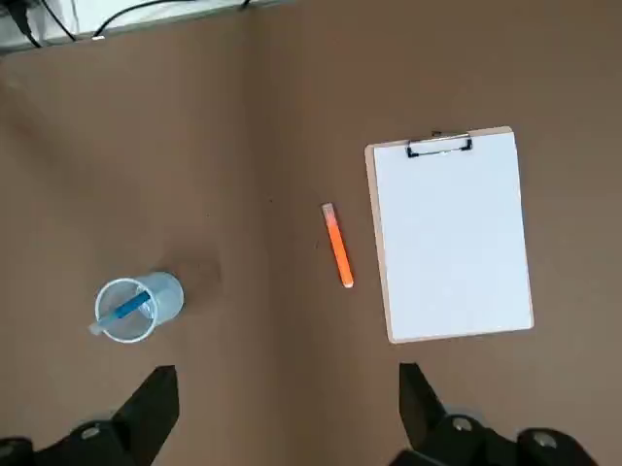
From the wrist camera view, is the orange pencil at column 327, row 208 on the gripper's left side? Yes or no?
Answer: No
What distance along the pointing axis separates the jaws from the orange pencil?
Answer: Approximately 0.438 m
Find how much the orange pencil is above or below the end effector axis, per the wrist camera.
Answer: Up 0.045 m
